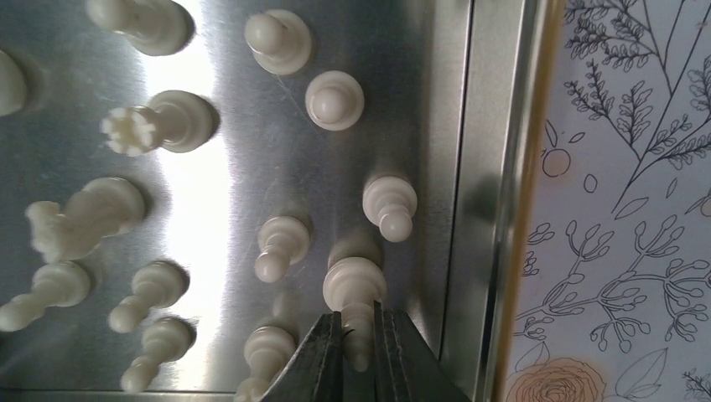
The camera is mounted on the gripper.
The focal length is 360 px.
Weighing the spot at (51, 256) against the spot at (533, 294) for camera distance, the nearer is the spot at (51, 256).
